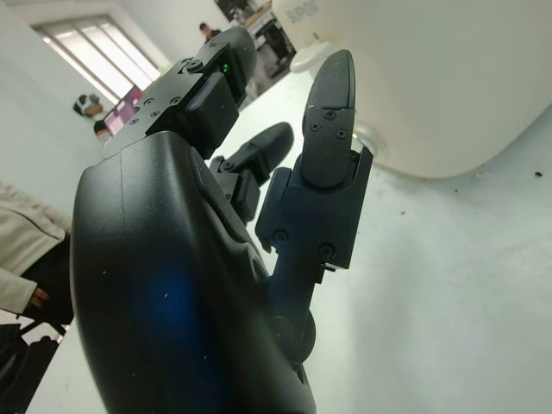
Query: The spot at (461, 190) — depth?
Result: ~6.4 in
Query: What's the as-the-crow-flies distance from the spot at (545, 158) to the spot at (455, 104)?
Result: ~2.4 in
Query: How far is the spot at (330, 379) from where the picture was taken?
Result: ~5.6 in
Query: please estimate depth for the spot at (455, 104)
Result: ~5.5 in
